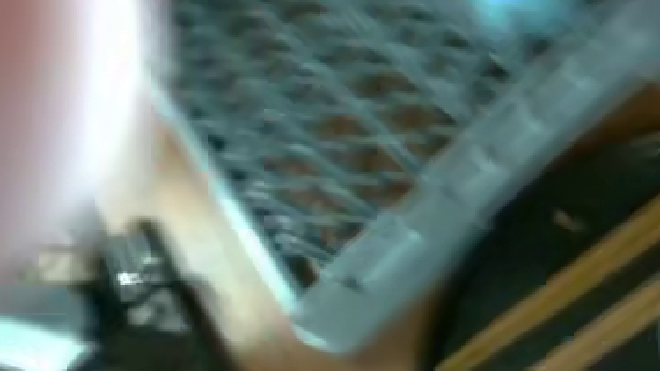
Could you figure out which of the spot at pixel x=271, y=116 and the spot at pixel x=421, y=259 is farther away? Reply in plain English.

Between the spot at pixel x=271, y=116 and the spot at pixel x=421, y=259, the more distant from the lens is the spot at pixel x=271, y=116.

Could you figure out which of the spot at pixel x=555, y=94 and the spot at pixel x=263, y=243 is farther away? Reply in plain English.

Between the spot at pixel x=555, y=94 and the spot at pixel x=263, y=243, the more distant from the lens is the spot at pixel x=263, y=243.

